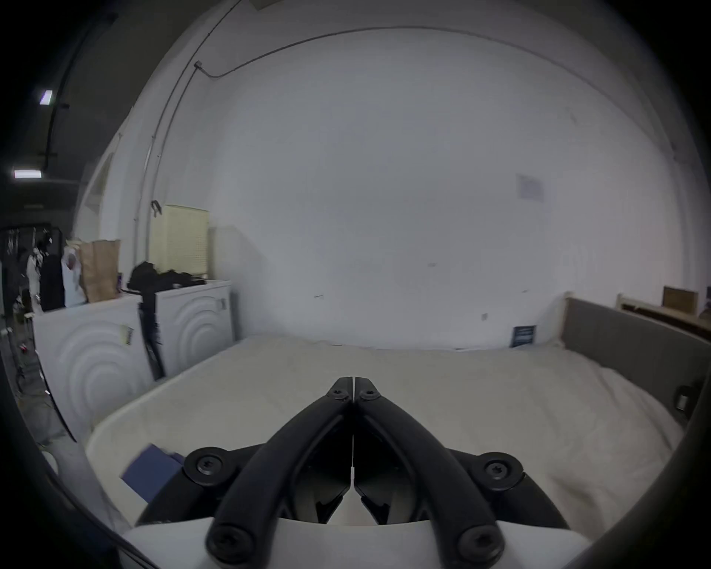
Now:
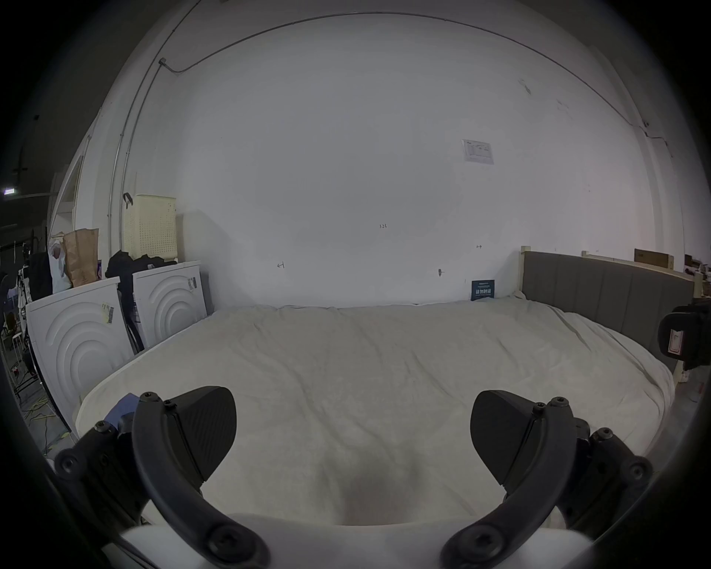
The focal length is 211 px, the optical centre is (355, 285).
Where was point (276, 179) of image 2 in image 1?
[319, 202]
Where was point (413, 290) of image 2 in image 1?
[456, 334]
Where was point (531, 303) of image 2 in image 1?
[570, 353]
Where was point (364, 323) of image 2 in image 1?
[408, 373]
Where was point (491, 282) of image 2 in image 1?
[532, 328]
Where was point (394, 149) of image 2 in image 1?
[446, 181]
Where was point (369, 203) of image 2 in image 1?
[418, 239]
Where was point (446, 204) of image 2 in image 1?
[496, 245]
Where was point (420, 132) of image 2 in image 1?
[473, 164]
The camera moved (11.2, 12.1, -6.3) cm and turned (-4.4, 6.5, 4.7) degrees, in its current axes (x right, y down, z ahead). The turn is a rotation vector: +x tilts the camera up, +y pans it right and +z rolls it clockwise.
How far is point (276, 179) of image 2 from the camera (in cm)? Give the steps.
Match in image 1: (319, 202)
Lens distortion: too large to triangulate
Depth ≈ 117.5 cm
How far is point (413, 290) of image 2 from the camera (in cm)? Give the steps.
Match in image 1: (456, 334)
Lens distortion: too large to triangulate
Depth ≈ 124.3 cm
